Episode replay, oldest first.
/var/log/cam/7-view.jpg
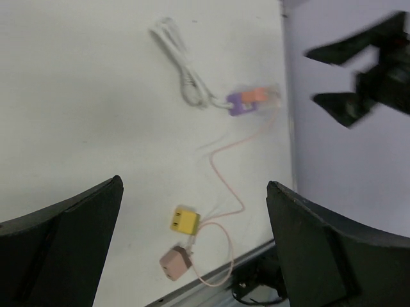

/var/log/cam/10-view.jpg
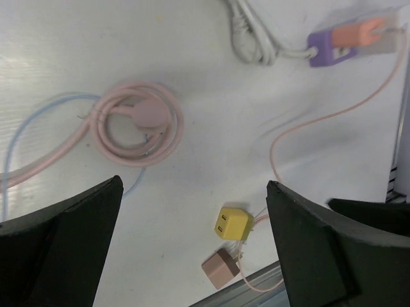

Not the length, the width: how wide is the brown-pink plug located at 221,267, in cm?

4.5cm

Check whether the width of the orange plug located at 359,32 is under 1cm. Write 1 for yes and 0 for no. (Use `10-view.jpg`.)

0

